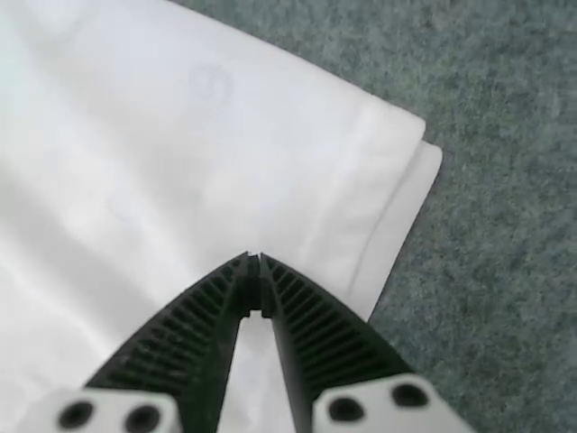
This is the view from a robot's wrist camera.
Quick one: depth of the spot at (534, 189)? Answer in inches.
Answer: 5.5 inches, roughly.
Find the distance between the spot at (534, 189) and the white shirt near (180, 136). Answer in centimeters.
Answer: Somewhere around 11.8 centimeters.
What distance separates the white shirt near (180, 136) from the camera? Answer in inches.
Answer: 4.9 inches.
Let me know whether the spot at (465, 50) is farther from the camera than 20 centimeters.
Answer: no
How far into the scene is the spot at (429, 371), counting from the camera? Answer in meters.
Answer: About 0.143 meters from the camera.
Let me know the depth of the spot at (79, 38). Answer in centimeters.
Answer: Estimated at 12.0 centimeters.
